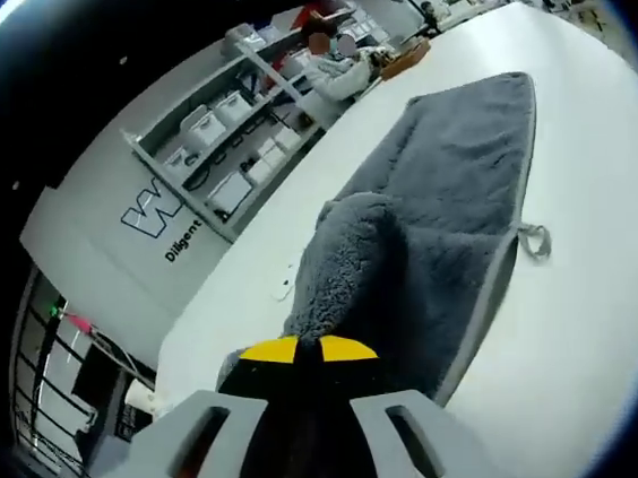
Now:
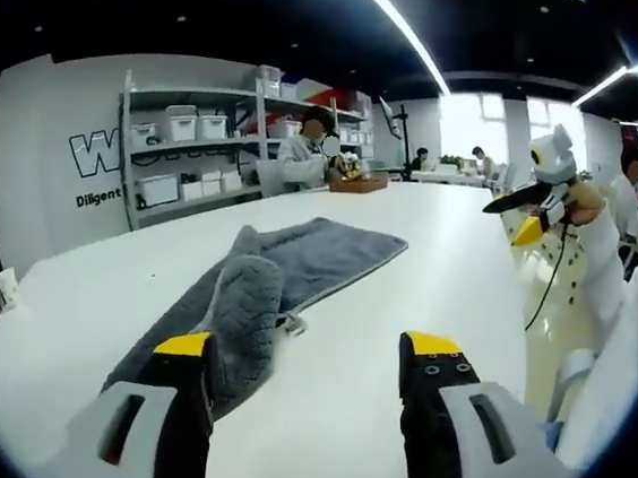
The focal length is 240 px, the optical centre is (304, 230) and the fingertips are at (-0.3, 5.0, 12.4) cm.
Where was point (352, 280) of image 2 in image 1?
[532, 138]
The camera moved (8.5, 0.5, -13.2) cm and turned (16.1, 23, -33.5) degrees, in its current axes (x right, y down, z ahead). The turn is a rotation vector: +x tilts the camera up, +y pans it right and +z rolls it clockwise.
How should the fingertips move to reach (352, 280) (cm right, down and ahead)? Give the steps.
Same point in image 1: (532, 138)
Lens distortion: too large to triangulate
Estimated depth: about 36.8 cm
Right of the camera: about 7.6 cm
Down from the camera: about 7.9 cm
From the fingertips = (right, down, depth) - fingertips = (7.6, 7.9, 36.8) - (-0.3, 5.0, 12.4) = (7.9, 2.9, 24.4) cm
Between the fingers? no
